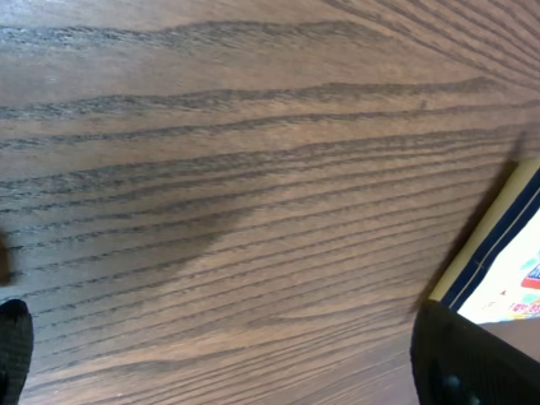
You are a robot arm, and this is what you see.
What's the remaining forward stroke to the crinkled packet near <536, 251> in meters? No need to be exact.
0.14 metres.

Lateral offset direction of the crinkled packet near <536, 251> relative to the TCP: left or right?
Right.

